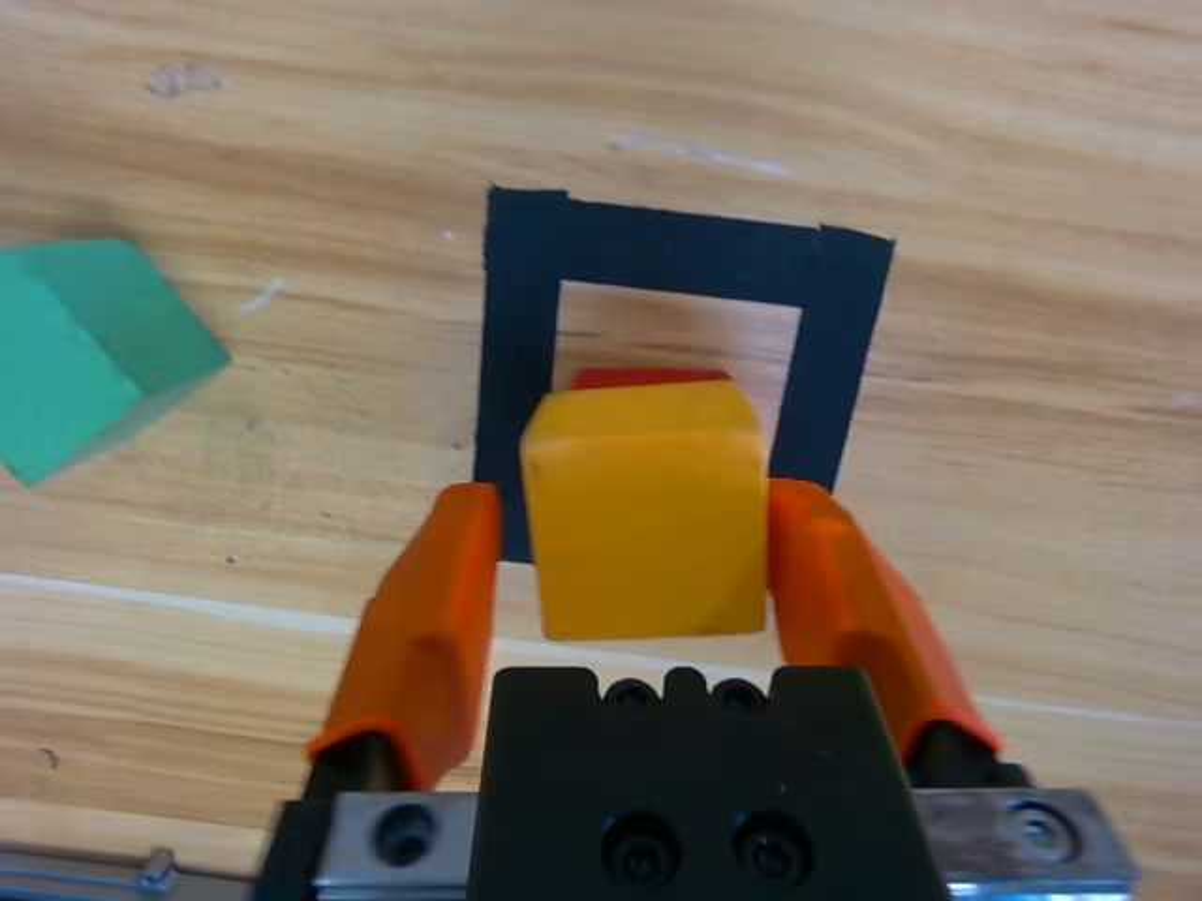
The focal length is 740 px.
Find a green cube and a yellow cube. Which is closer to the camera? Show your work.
Green cube: at (102, 346), depth: about 15.9 cm
Yellow cube: at (645, 477), depth: about 12.2 cm
Compare the depths: 12.2 < 15.9
Closer: yellow cube
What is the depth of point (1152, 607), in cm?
21.5
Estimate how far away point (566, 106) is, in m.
0.18
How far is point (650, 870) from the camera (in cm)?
6.7
